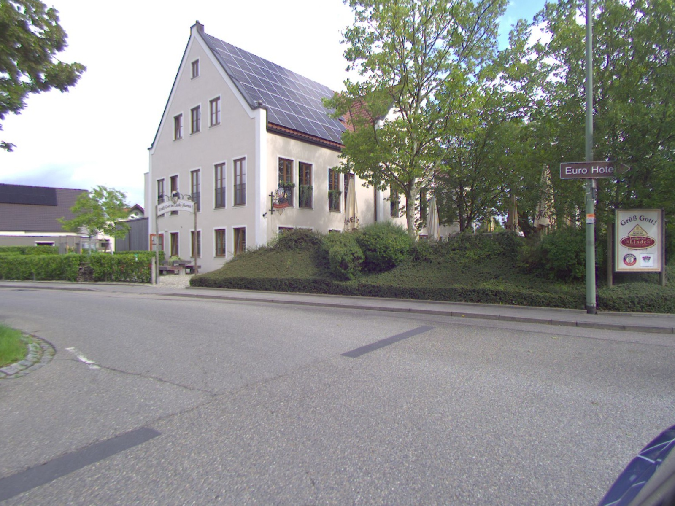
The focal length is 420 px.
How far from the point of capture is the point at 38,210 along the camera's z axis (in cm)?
4110

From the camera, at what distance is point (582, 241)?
1006cm

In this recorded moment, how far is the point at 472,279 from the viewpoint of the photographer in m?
11.1

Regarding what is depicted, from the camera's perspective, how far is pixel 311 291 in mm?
12844

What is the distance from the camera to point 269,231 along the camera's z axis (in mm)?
20525

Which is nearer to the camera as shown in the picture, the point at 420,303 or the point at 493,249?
the point at 420,303

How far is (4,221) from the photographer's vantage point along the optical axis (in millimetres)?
37932

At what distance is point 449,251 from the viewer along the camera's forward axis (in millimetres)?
12284

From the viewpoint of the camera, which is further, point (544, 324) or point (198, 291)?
point (198, 291)

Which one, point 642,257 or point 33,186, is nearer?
point 642,257

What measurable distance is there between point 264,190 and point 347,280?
31.0 feet

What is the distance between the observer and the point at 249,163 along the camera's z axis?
20.7 metres

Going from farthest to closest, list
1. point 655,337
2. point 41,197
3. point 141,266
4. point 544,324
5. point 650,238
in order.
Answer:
point 41,197
point 141,266
point 650,238
point 544,324
point 655,337

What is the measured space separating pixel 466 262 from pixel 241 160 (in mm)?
15898

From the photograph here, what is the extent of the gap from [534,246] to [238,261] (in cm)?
972

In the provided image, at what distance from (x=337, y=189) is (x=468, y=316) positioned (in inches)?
627

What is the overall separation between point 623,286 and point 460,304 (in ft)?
11.6

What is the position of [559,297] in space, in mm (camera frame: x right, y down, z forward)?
(5091, 996, 9965)

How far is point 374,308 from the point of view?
1058 cm

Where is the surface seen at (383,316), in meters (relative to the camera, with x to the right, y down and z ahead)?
(0.99, 1.34, 9.33)

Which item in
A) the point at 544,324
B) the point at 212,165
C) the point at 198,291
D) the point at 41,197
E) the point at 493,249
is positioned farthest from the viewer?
the point at 41,197

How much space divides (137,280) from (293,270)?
7.84m

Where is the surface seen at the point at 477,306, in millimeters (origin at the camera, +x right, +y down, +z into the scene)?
(3341, 1242, 10295)
